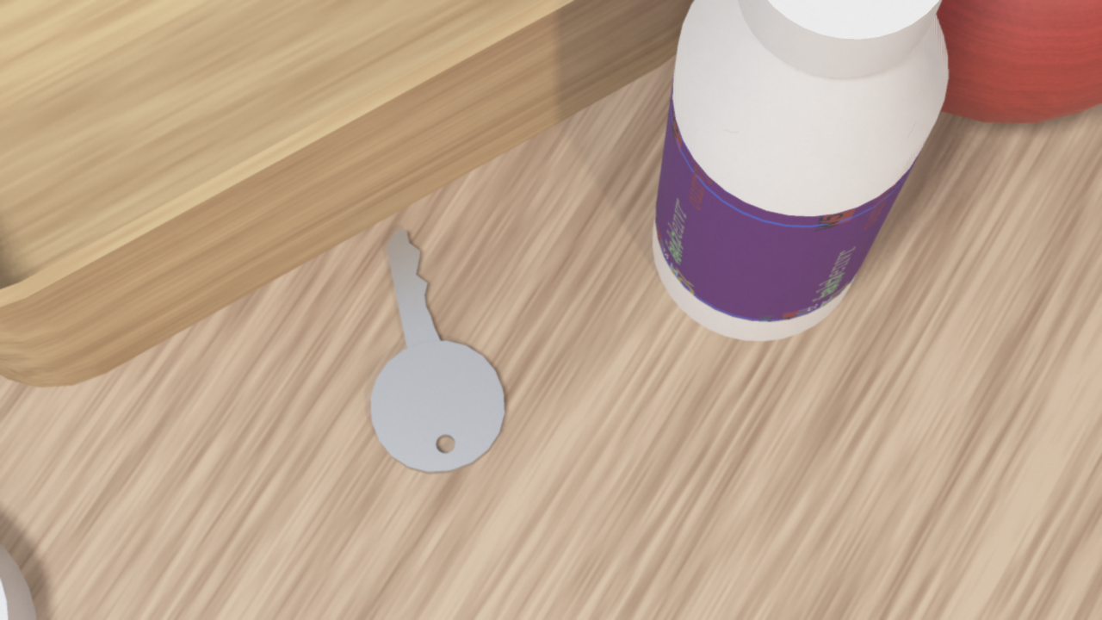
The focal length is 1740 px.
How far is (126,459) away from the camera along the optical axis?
14.14 inches

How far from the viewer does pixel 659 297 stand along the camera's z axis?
36.8 centimetres

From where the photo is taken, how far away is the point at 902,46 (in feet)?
0.812

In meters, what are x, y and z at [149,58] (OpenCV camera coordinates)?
(-0.088, -0.055, 0.381)

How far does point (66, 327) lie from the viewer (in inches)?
13.10

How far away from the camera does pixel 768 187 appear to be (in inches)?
11.03

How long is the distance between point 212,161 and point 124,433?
0.061 m

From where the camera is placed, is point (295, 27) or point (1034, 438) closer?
point (1034, 438)

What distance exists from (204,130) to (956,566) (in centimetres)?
18.3

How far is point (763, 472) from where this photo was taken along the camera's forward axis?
1.171 ft

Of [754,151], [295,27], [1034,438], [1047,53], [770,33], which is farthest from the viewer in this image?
[295,27]

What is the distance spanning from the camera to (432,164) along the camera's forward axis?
1.183 feet

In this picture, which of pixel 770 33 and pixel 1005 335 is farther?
pixel 1005 335

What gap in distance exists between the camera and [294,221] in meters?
0.348

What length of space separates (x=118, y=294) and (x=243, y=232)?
0.027m

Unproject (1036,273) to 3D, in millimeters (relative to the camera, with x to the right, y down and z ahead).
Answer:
(103, -8, 368)
